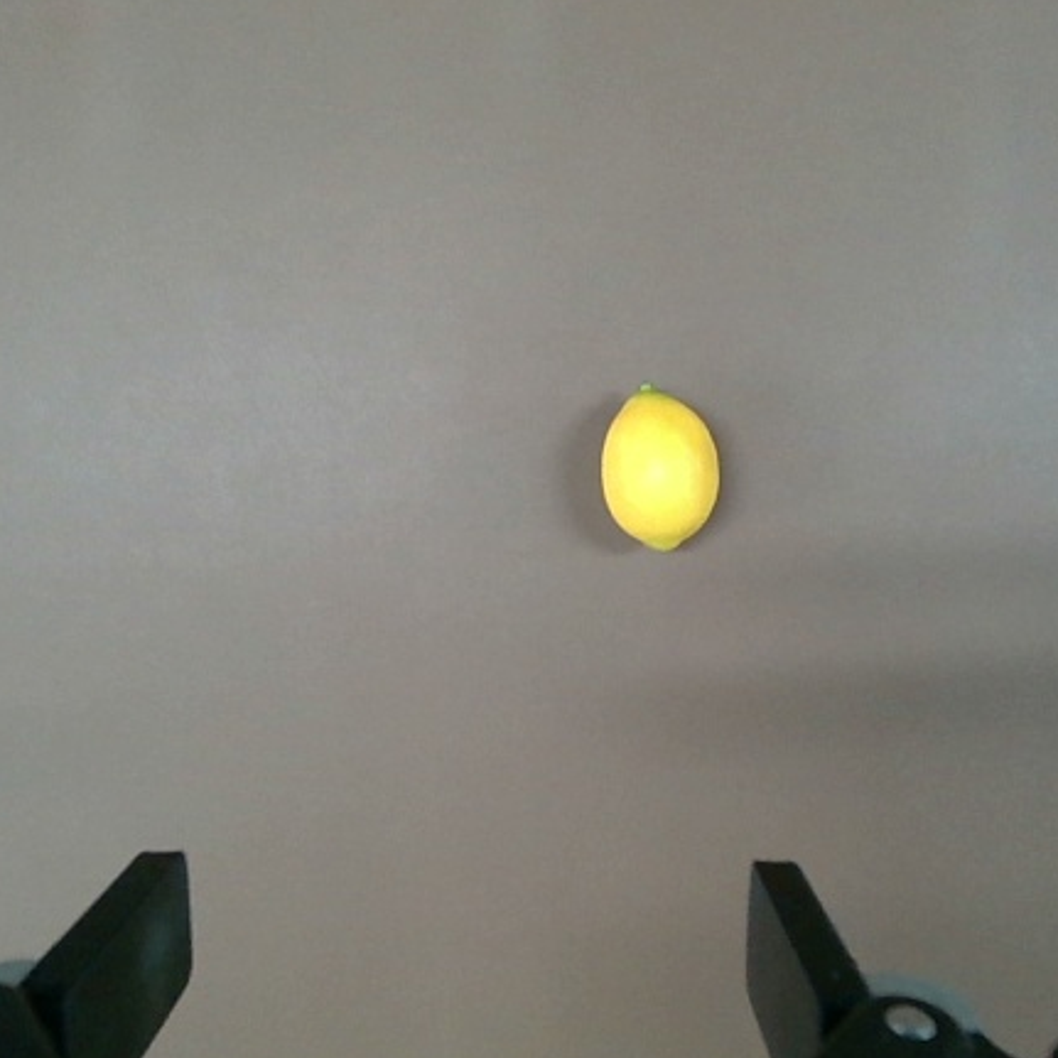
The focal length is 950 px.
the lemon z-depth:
52.1 cm
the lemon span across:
7.0 cm
